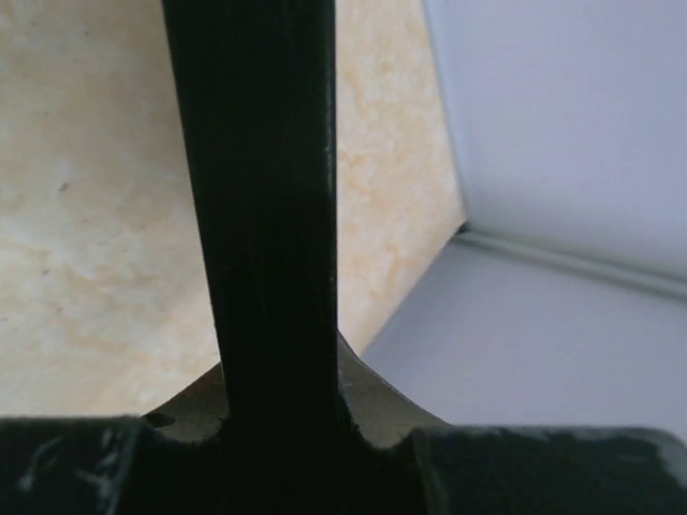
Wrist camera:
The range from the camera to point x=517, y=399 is 53.4 centimetres.
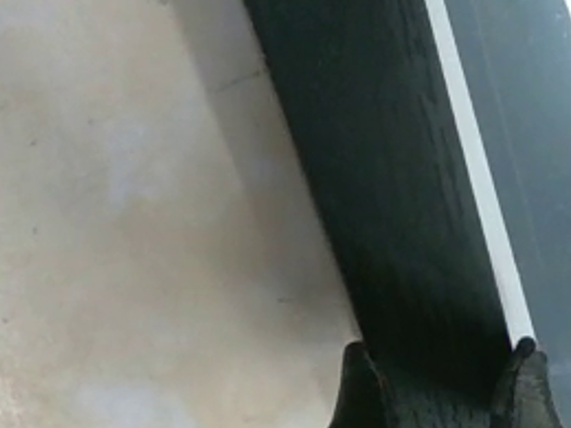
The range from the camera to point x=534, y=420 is 11.2 centimetres.
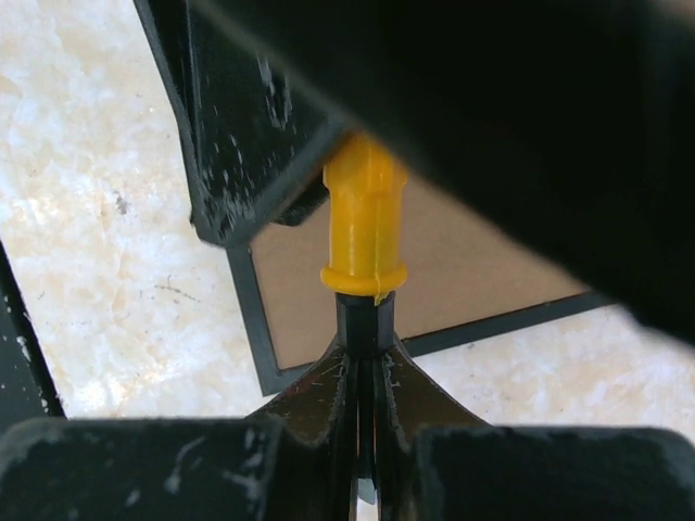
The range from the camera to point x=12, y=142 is 31.5 centimetres.
